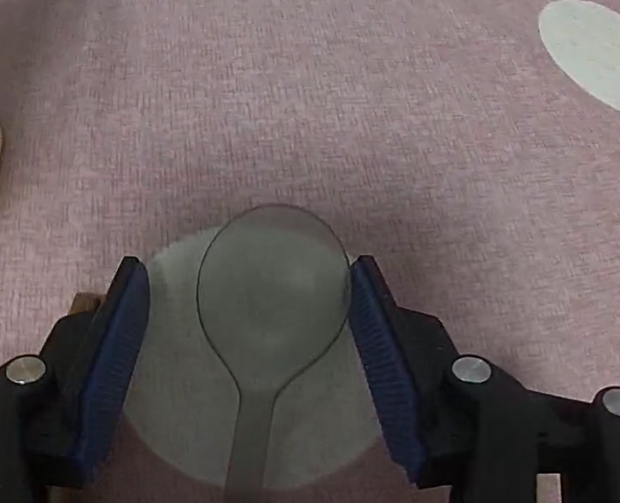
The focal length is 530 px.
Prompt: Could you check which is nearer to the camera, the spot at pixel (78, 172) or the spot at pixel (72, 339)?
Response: Of the spot at pixel (78, 172) and the spot at pixel (72, 339), the shallower in depth is the spot at pixel (72, 339).

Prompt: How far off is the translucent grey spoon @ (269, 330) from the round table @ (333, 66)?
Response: The actual distance between the round table @ (333, 66) and the translucent grey spoon @ (269, 330) is close to 3.5 in.

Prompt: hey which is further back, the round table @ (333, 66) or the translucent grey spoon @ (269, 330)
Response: Between the translucent grey spoon @ (269, 330) and the round table @ (333, 66), the one that lies farther from the camera is the round table.

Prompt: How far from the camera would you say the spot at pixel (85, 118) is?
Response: The image puts the spot at pixel (85, 118) at a depth of 5.8 in.

